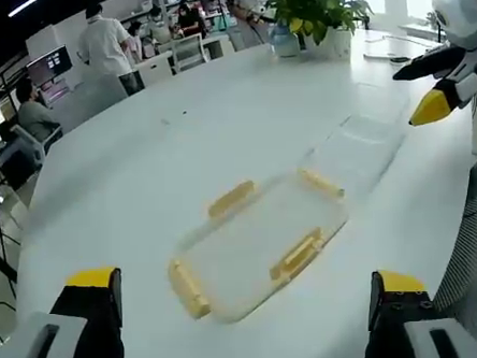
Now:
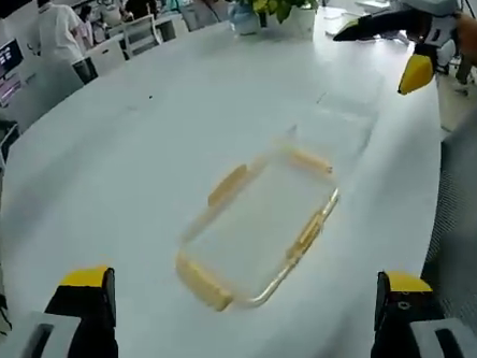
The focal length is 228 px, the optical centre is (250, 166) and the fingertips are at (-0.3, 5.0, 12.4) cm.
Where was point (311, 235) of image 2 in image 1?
[302, 258]
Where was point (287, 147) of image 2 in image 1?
[300, 169]
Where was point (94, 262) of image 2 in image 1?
[103, 262]
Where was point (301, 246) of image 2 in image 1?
[289, 268]
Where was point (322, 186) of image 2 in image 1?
[330, 209]
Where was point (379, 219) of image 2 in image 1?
[390, 245]
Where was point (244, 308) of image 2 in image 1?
[221, 320]
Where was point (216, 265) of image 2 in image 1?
[203, 275]
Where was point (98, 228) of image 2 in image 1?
[113, 229]
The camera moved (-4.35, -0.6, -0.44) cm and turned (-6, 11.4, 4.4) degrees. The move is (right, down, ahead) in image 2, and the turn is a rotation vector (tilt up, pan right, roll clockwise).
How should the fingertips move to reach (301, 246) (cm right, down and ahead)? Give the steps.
Same point in image 1: (289, 268)
Lens distortion: small
With the camera's turn undone = (289, 268) rotated by (6, -11.4, -4.4) degrees = (249, 238)
Disparity in x = 249 - 301 = -52 px
Pixels from centre = 249 - 250 = -1 px
Depth = (focal length * move right - pixels from centre * move ahead) / disparity = (228 * (-4.35) - (-1) * (-0.44)) / (-52) = (-991.8 - 0.44) / (-52) = -992.24 / (-52) = 19.1 cm
Right of the camera: about 4.6 cm
Down from the camera: about 7.2 cm
From the fingertips = (right, down, depth) - fingertips = (4.6, 7.2, 19.1) - (-0.3, 5.0, 12.4) = (4.9, 2.2, 6.7) cm
Between the fingers? no
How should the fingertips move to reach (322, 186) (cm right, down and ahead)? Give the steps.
Same point in image 1: (330, 209)
Lens distortion: small
With the camera's turn undone = (330, 209) rotated by (6, -11.4, -4.4) degrees = (283, 179)
Disparity in x = 283 - 322 = -39 px
Pixels from centre = 283 - 250 = 33 px
Depth = (focal length * move right - pixels from centre * move ahead) / disparity = (228 * (-4.35) - 33 * (-0.44)) / (-39) = (-991.8 - (-14.52)) / (-39) = -977.28 / (-39) = 25.1 cm
Right of the camera: about 8.3 cm
Down from the camera: about 2.3 cm
From the fingertips = (right, down, depth) - fingertips = (8.3, 2.3, 25.1) - (-0.3, 5.0, 12.4) = (8.6, -2.7, 12.7) cm
Between the fingers? no
